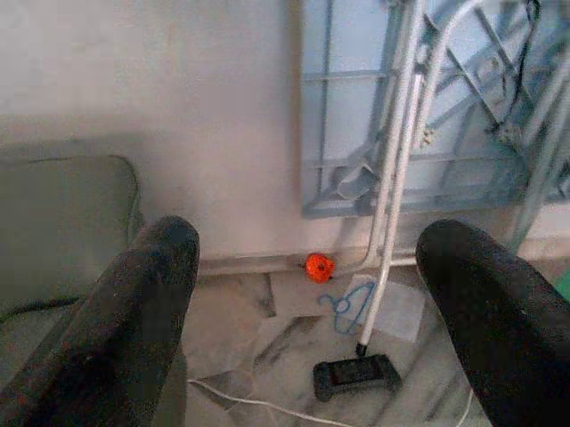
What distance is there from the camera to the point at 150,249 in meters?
0.079

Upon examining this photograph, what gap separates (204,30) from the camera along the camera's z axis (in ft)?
2.629

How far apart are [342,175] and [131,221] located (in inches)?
20.77

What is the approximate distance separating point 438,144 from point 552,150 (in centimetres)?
24.7

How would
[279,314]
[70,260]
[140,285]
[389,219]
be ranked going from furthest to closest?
1. [279,314]
2. [389,219]
3. [70,260]
4. [140,285]

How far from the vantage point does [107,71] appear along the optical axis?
2.785ft

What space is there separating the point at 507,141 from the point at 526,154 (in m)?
0.065

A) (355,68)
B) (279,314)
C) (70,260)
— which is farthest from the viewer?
(279,314)

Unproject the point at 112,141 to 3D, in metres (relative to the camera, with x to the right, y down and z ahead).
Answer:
(-0.451, -0.189, 0.947)

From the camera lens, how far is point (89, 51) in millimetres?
823

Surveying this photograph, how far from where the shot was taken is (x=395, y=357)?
0.948 meters

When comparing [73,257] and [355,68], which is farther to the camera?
[355,68]

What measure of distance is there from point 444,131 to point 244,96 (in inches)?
19.30

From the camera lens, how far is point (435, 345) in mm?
969

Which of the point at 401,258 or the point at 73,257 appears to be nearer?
the point at 73,257

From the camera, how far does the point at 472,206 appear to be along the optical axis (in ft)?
3.282

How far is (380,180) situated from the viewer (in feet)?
2.767

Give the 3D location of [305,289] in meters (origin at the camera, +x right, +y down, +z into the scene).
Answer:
(0.062, 0.239, 1.147)

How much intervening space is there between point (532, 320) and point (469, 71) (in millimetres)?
860

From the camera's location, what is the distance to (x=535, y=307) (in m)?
0.062

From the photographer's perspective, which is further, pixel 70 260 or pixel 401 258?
pixel 401 258

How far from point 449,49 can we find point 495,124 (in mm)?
233

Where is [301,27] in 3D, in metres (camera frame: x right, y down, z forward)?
(0.032, -0.362, 0.698)
